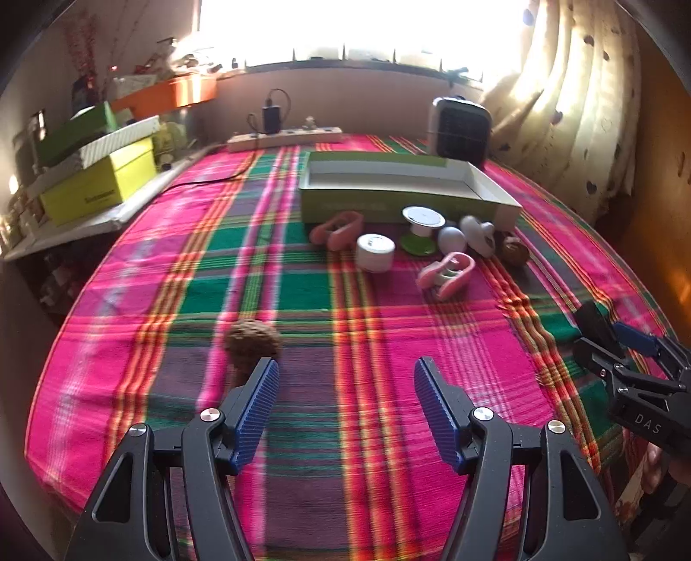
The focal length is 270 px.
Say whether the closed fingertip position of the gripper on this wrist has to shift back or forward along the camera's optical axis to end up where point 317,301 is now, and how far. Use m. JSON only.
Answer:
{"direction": "forward", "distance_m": 0.046}

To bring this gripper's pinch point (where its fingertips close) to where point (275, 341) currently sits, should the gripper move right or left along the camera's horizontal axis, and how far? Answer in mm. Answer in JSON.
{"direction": "left", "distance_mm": 34}

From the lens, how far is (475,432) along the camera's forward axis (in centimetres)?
6.7

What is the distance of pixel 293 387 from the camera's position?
0.13 metres

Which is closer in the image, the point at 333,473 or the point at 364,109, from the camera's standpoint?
the point at 333,473

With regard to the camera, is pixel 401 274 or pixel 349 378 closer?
pixel 349 378

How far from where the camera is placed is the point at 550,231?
28.3 cm

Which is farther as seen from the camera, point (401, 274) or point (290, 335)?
point (401, 274)

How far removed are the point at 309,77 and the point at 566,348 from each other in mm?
785

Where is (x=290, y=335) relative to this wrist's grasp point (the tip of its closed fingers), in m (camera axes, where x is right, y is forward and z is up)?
(-0.033, 0.025, 0.009)

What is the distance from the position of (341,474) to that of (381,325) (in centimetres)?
9.2

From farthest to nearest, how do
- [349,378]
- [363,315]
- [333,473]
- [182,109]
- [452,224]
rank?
[182,109]
[452,224]
[363,315]
[349,378]
[333,473]

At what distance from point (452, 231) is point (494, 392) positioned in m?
0.13

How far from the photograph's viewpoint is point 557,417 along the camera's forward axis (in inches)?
4.31

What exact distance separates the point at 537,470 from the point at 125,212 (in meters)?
0.52

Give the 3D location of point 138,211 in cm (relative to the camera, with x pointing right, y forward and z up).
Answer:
(-33.7, 32.3, 13.4)

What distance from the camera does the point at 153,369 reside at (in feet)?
0.43

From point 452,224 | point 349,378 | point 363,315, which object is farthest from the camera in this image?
point 452,224

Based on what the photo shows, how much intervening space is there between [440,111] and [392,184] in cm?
20.4

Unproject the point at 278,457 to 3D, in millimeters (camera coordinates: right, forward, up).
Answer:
(-31, 104, -76)

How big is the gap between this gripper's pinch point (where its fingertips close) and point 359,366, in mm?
15

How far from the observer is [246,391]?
85 millimetres

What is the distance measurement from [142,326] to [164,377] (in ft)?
0.17

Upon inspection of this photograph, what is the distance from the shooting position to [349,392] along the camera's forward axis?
13.1cm

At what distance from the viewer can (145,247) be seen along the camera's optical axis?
224 millimetres

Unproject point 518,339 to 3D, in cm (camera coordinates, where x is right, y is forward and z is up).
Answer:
(12.0, 15.4, -3.2)

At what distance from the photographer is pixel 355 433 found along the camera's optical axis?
11.4 cm
